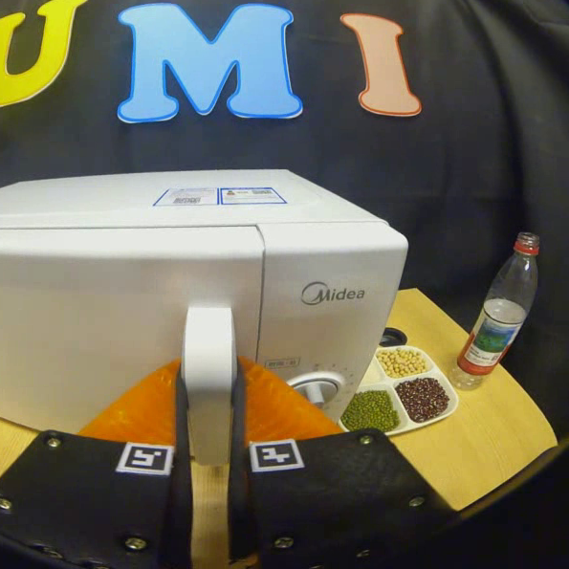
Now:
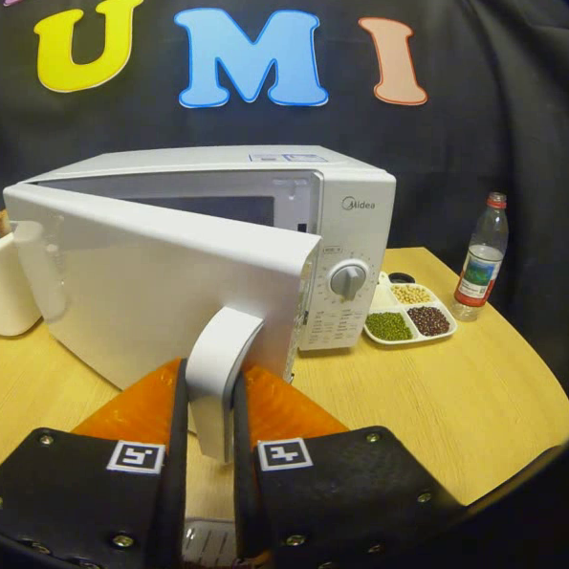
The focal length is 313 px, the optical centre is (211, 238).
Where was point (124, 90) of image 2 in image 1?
[60, 102]
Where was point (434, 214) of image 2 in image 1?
[429, 247]
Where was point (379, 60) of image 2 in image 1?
[364, 63]
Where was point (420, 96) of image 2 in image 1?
[413, 105]
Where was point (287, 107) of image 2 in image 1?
[251, 120]
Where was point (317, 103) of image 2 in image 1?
[287, 115]
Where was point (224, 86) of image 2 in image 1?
[172, 95]
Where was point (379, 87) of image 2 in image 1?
[364, 95]
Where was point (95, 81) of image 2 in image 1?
[27, 93]
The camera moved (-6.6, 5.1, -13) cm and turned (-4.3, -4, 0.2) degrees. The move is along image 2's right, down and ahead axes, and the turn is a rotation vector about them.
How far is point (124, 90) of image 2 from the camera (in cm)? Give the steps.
Same point in image 1: (60, 102)
Lens distortion: too large to triangulate
Depth by eye: about 64.1 cm
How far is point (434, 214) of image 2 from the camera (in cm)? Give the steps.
Same point in image 1: (429, 247)
Lens distortion: too large to triangulate
Depth by eye: about 65.6 cm
